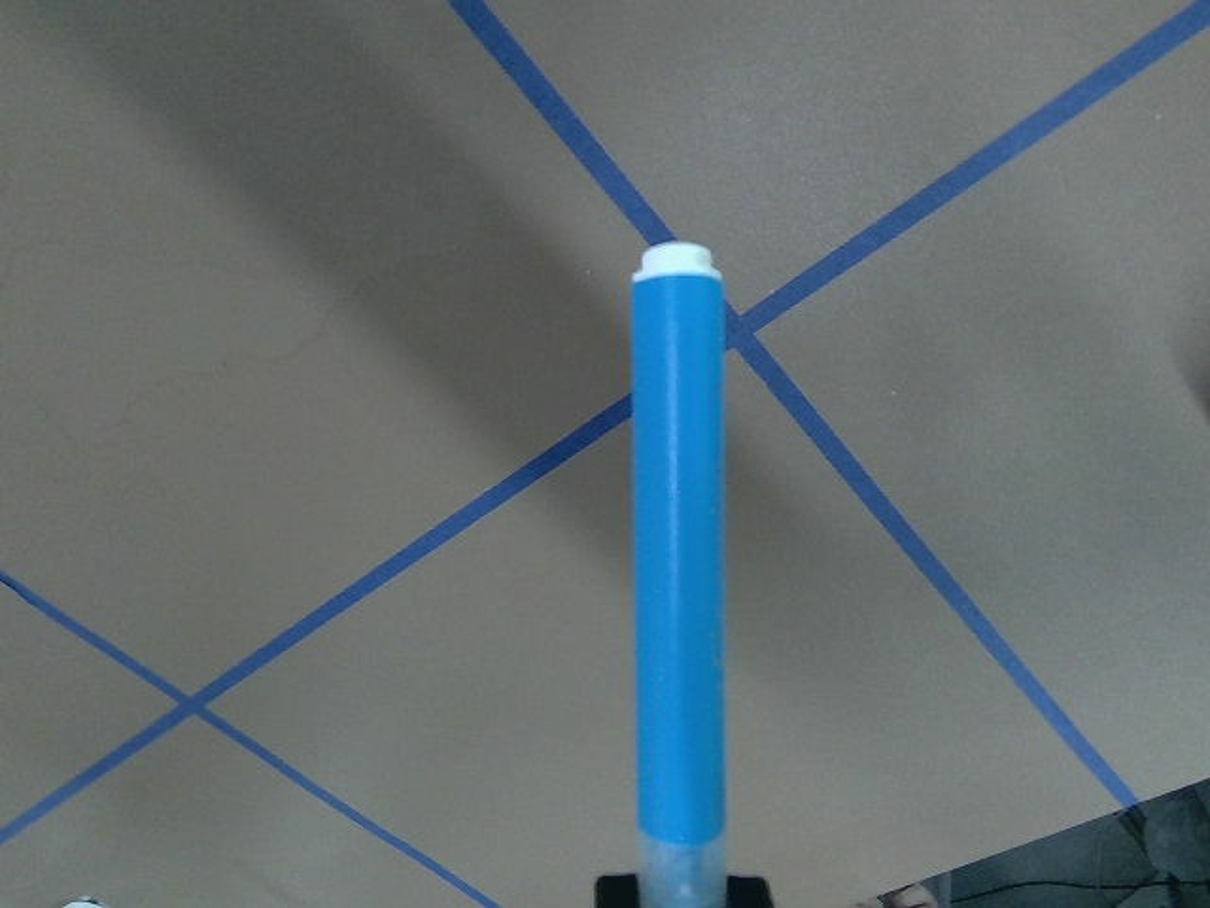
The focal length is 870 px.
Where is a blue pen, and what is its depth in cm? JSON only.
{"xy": [677, 284], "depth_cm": 12.9}
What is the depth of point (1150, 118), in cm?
31.1
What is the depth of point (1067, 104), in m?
0.310
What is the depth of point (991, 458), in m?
0.395
